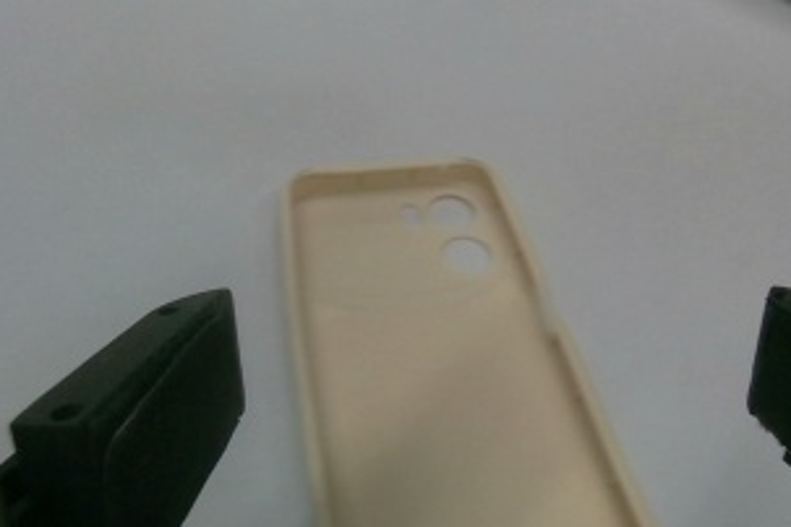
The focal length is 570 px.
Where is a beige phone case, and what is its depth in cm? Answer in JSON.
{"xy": [476, 494], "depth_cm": 15.6}
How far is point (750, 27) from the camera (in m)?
0.347
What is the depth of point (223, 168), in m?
0.218
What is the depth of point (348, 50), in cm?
27.5
